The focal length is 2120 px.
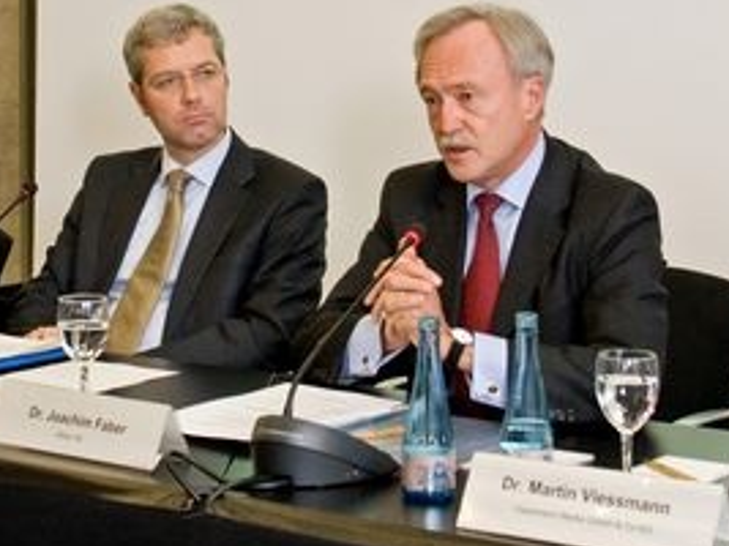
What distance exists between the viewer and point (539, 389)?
2.45 meters

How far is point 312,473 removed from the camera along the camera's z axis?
2.42 meters

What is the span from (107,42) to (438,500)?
3430 millimetres

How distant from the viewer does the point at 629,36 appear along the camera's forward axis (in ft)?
15.1

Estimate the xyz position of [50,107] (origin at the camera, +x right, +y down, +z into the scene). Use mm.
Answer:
(-847, -447, 5777)

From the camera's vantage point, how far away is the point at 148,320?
3.81 metres

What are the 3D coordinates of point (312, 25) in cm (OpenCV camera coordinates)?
(-13, -60, 513)

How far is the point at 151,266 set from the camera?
383 cm

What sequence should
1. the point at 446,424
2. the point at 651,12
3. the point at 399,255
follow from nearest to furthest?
1. the point at 446,424
2. the point at 399,255
3. the point at 651,12

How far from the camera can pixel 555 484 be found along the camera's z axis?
217 cm

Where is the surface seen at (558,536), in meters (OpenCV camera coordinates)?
(0.20, 0.27, 2.15)

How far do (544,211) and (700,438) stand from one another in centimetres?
70

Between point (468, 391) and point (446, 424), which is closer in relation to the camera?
point (446, 424)

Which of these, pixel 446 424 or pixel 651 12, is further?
pixel 651 12

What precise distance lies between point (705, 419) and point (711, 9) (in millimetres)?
1336

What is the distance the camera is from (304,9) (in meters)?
5.14

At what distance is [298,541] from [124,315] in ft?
5.26

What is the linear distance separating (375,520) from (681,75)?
8.07 ft

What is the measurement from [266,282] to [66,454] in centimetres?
115

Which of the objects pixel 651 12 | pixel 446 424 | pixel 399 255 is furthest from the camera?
pixel 651 12

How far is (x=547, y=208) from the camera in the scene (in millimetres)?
3320

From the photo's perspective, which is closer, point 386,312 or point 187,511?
point 187,511

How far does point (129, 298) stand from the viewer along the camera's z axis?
151 inches
